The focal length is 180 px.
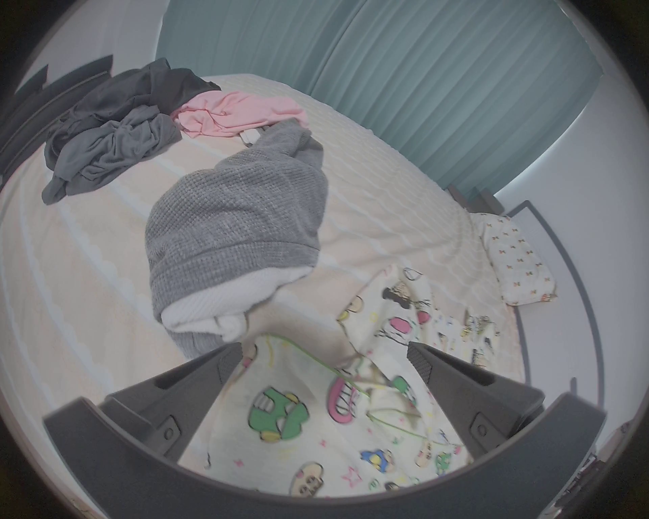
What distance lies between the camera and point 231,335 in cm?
11.7

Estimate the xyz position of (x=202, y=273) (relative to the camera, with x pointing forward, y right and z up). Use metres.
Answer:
(0.093, -0.073, -0.009)

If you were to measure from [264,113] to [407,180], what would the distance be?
21.27 inches

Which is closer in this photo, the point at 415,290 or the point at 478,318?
the point at 415,290

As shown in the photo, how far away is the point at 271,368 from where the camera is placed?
127 millimetres

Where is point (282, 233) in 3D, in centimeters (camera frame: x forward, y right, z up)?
(13.5, -3.2, 2.0)

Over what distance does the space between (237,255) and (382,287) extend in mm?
197

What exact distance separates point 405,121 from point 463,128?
0.439 metres

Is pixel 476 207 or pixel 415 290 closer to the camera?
pixel 415 290

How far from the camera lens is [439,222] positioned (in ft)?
1.756

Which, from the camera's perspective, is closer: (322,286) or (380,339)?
(380,339)

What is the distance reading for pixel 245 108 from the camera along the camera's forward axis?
0.250m

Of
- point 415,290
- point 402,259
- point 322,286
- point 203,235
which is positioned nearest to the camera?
point 203,235

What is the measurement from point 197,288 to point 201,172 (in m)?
0.081

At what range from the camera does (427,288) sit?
0.796ft

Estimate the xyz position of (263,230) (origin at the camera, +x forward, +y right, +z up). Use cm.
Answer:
(12.1, -4.3, 2.1)

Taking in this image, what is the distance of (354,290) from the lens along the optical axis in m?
0.220

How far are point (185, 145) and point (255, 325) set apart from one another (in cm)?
31.0

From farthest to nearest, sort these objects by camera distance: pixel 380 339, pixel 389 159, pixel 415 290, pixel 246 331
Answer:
pixel 389 159
pixel 415 290
pixel 380 339
pixel 246 331

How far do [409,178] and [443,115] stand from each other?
830 mm

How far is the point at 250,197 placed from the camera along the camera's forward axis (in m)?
0.118

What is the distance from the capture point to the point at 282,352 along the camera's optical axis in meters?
0.137

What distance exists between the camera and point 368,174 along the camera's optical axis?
17.34 inches
